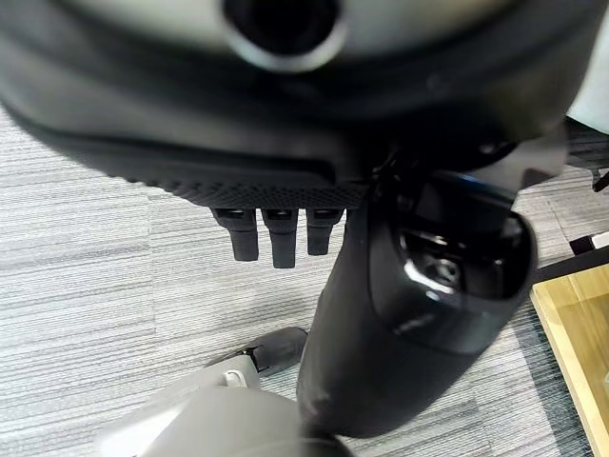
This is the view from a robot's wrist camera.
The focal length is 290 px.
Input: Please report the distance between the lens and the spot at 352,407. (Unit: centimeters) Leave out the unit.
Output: 9.8
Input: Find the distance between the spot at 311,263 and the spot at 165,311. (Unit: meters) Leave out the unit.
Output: 0.276
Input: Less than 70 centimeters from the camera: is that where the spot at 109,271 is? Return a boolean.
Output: true
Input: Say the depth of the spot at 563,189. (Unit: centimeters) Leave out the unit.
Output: 66.7
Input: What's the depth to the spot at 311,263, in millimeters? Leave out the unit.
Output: 566
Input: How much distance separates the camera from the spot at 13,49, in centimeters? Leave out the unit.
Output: 4.2
